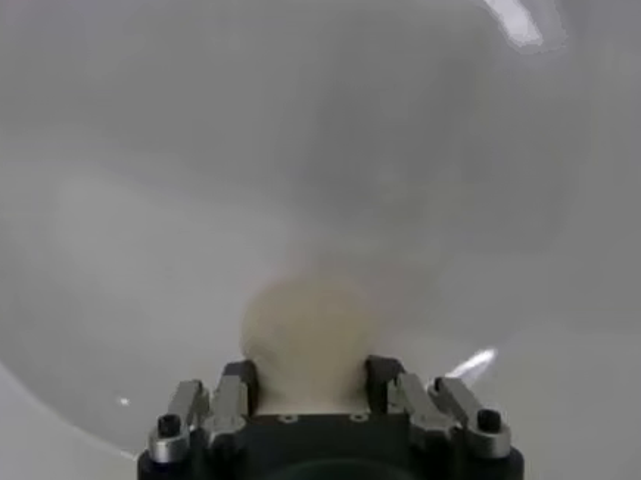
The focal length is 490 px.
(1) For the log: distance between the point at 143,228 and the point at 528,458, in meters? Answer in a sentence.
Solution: A straight line from the point at 143,228 to the point at 528,458 would be 0.263 meters long.
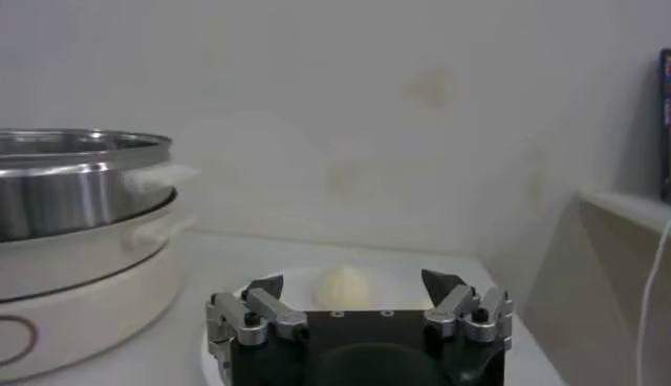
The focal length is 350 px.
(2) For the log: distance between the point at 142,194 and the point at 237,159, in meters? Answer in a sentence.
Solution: A straight line from the point at 142,194 to the point at 237,159 would be 0.329 meters long.
